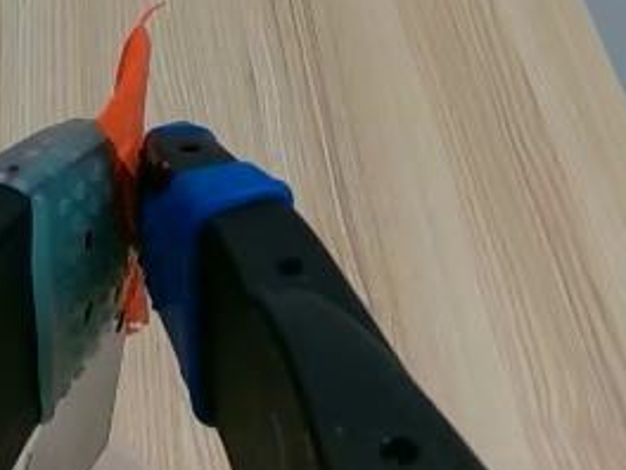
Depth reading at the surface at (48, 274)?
10.6cm
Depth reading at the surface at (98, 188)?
11.8cm
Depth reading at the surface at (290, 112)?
51.3cm
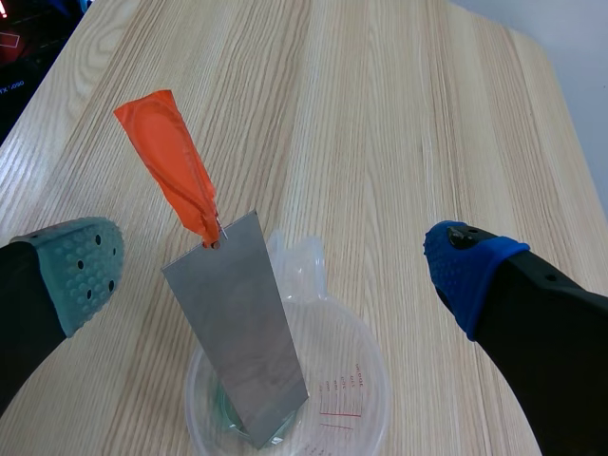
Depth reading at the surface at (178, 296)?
14.0cm
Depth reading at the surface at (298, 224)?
30.4cm
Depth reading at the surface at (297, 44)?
40.2cm
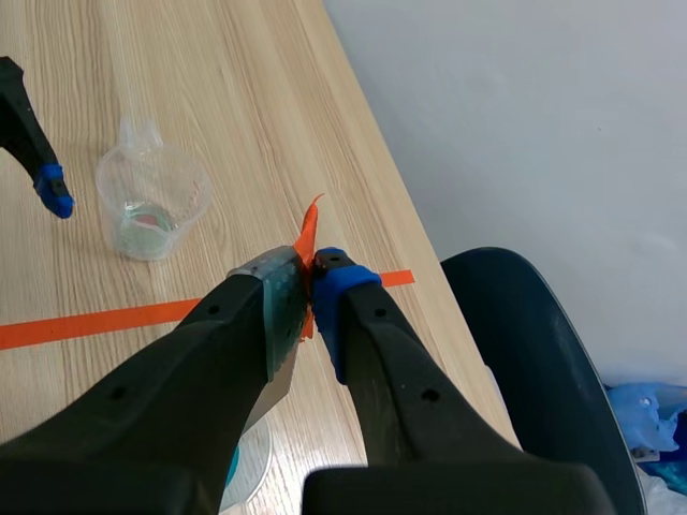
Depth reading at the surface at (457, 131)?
101.0cm
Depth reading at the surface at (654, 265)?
118.6cm
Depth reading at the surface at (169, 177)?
42.4cm
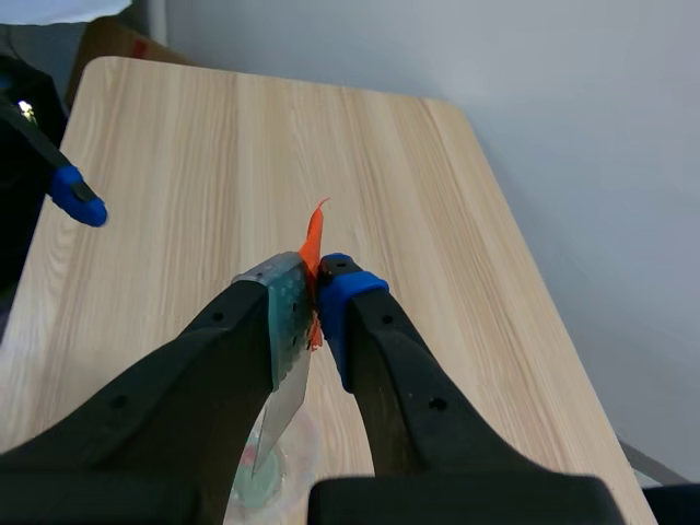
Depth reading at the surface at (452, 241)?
57.3cm
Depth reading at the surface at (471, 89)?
73.6cm
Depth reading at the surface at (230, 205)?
51.1cm
